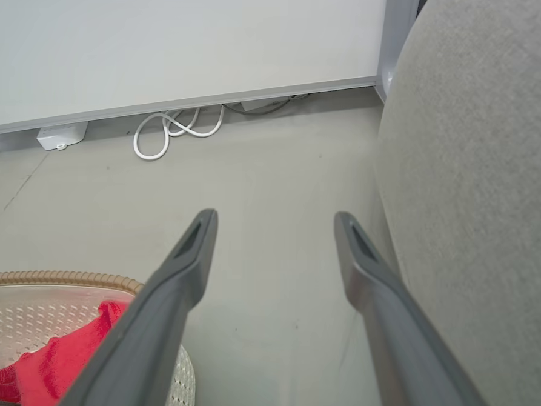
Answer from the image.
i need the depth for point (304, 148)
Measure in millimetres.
583 millimetres
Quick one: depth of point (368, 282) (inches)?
2.9 inches
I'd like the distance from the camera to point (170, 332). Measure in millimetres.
69 millimetres
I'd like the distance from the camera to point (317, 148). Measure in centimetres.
57.8 centimetres
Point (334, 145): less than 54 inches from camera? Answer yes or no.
Yes
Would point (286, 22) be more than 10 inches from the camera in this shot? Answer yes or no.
Yes
